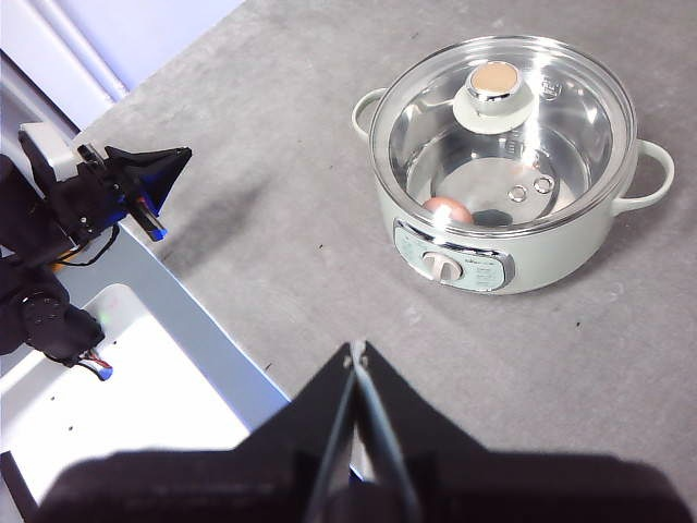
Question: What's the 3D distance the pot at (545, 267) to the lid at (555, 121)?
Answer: 16.8 cm.

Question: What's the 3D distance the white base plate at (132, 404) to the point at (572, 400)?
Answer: 46.4 cm.

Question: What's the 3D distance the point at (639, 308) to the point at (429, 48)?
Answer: 46.8 cm.

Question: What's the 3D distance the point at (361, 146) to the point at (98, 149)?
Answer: 42.6 cm.

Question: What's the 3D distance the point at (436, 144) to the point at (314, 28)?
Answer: 37.5 cm.

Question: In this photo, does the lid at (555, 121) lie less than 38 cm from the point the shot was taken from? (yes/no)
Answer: No.

